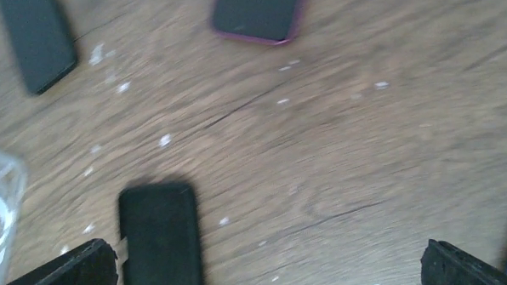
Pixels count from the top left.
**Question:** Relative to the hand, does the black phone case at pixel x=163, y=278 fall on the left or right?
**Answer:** I'd say left.

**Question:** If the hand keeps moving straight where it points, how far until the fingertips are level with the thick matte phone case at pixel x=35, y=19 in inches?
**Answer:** 10.9 in.

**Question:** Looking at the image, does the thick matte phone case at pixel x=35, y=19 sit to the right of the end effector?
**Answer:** No

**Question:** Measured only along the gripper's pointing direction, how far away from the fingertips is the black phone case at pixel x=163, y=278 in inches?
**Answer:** Roughly 5.0 in.

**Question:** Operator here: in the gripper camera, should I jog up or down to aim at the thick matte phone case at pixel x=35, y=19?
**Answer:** Move the hand up.

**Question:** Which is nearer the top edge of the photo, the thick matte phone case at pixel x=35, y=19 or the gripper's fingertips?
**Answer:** The thick matte phone case at pixel x=35, y=19 is closer to the top edge than the gripper's fingertips.

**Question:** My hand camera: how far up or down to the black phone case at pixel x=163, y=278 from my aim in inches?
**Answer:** About 5.8 in down.

